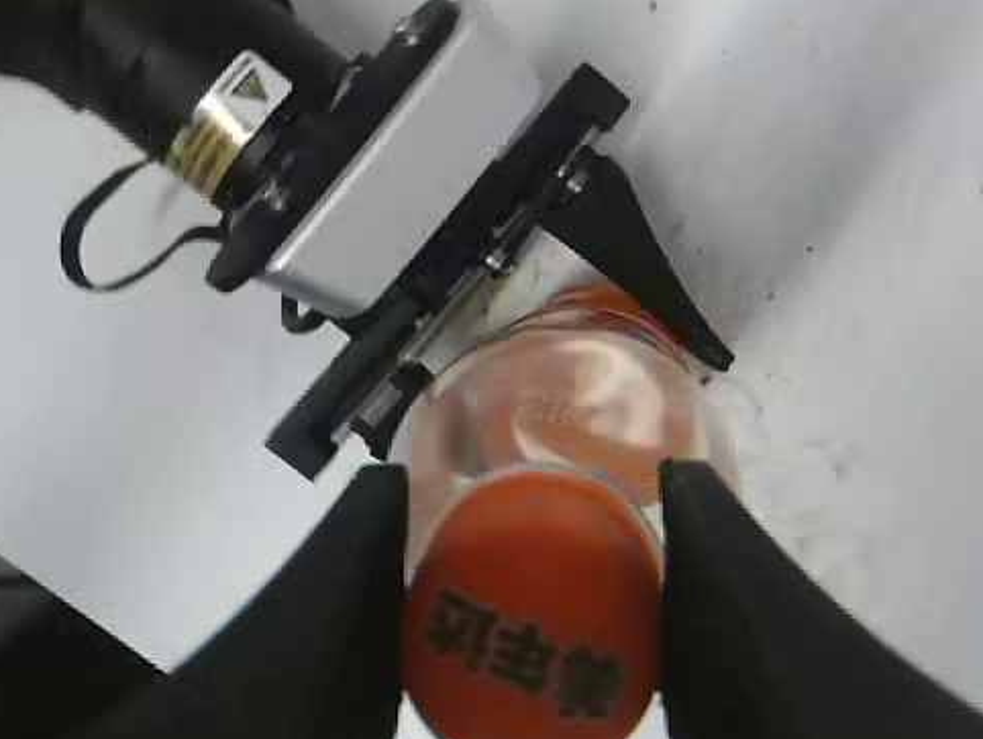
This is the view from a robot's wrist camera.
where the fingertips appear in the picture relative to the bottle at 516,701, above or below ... above
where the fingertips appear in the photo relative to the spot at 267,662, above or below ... above
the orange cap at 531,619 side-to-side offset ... left 0.1 cm
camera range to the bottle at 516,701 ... 10.1 cm
